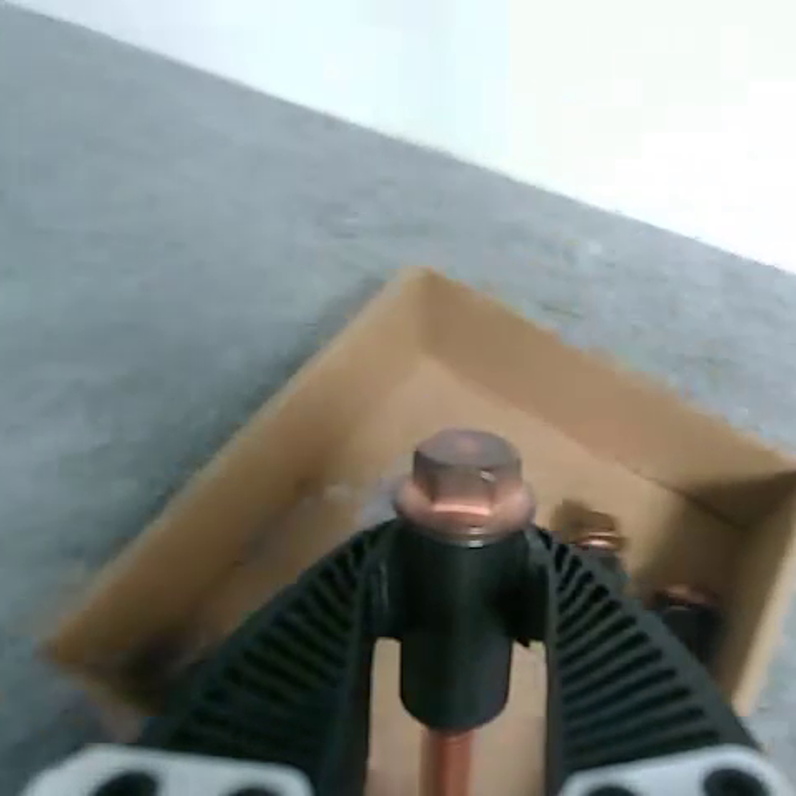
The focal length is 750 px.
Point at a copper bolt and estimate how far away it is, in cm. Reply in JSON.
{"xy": [466, 493], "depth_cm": 11.0}
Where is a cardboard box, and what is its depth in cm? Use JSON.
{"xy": [717, 509], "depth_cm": 26.7}
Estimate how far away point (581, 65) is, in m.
0.316
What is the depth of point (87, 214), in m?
0.337
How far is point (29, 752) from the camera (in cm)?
21.0
